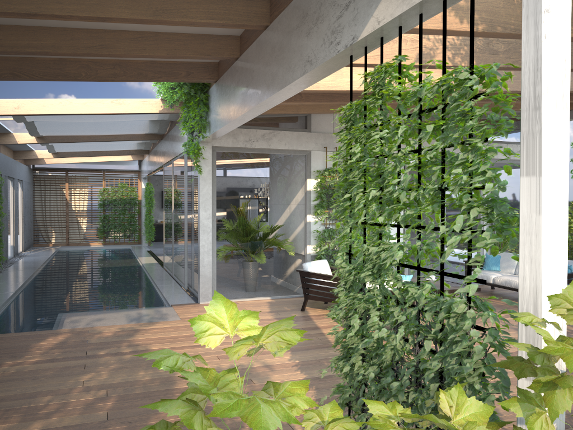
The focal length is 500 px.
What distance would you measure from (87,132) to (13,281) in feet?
12.3

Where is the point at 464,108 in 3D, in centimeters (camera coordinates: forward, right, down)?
(227, 81, -48)

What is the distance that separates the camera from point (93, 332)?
647cm

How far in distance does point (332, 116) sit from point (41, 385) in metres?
6.48

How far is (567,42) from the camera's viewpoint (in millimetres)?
1895

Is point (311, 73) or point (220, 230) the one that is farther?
point (220, 230)

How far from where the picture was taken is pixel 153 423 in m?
3.79

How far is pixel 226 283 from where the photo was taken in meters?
8.54

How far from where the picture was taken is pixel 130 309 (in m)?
7.88

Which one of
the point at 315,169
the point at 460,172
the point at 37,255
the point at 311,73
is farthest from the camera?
the point at 37,255

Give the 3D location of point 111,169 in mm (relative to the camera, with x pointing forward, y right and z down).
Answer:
(20468, -7213, -1858)

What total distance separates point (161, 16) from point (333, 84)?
2.78 metres

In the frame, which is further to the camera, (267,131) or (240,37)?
(267,131)

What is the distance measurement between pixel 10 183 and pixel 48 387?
12638mm

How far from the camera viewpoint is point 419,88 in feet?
8.75

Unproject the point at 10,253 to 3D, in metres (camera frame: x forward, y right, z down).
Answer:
(15.22, -8.45, 1.19)

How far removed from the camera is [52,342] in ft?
19.7

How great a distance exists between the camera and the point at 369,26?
3000 millimetres

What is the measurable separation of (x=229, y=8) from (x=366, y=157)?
2.42 meters

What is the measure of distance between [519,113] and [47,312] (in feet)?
32.7

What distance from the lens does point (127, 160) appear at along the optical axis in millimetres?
19429

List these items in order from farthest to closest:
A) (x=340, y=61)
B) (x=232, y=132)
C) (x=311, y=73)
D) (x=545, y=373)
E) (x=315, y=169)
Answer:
(x=315, y=169) → (x=232, y=132) → (x=311, y=73) → (x=340, y=61) → (x=545, y=373)

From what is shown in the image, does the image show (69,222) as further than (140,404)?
Yes
